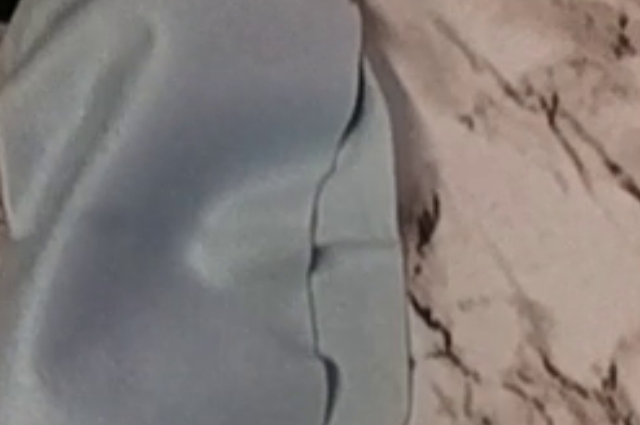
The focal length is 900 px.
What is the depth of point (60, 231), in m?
0.13
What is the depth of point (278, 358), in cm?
13.8
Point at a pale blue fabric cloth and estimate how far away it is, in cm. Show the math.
Position in the image: (198, 317)
Edges: (4, 178), (393, 165)
Apparent size = √((393 − 4)² + (178 − 165)²) = 389 px
Physical size ≈ 6.3 cm
Depth = focal length × physical size / apparent size = 900 × 6.3 / 389 = 14.6 cm
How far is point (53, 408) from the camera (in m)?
0.13
